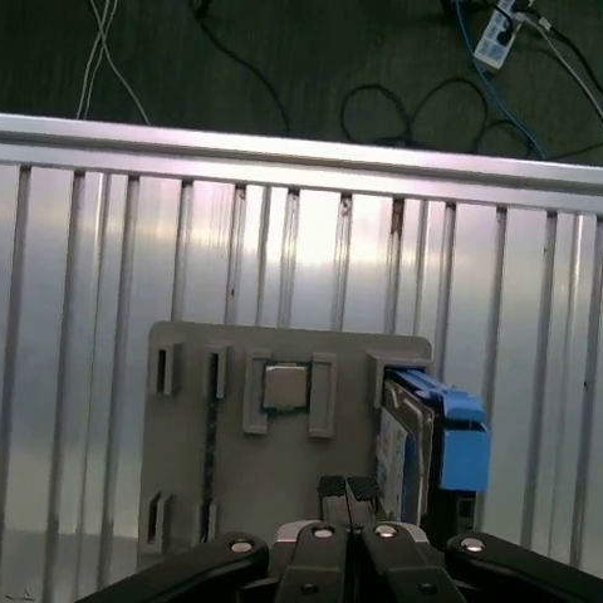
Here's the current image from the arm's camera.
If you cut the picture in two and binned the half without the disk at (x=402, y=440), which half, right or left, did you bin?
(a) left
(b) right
a

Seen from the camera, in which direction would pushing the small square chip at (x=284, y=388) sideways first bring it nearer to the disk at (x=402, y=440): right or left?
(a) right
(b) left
a

